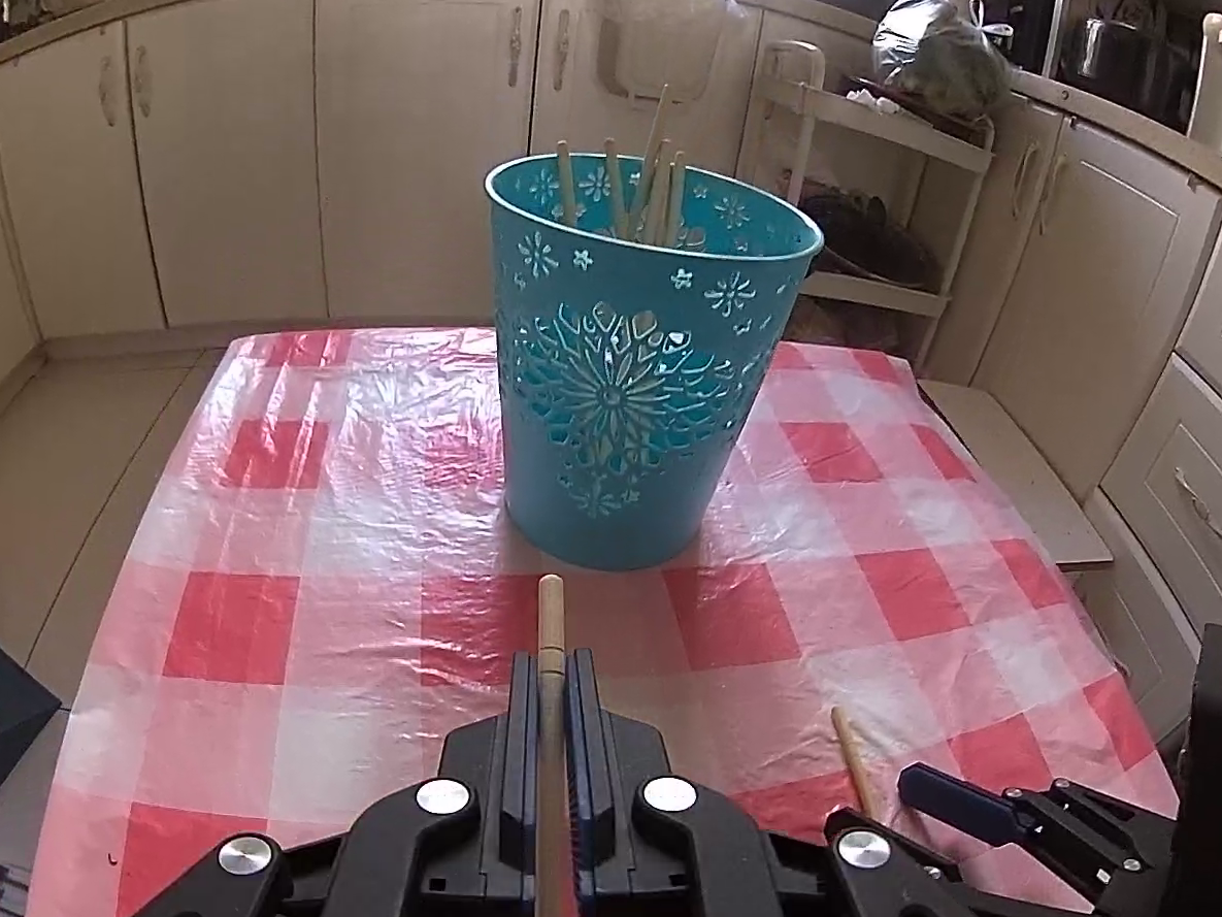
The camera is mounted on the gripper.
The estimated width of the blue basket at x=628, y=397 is 10.7 cm.
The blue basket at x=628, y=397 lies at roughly 21.7 cm from the camera.
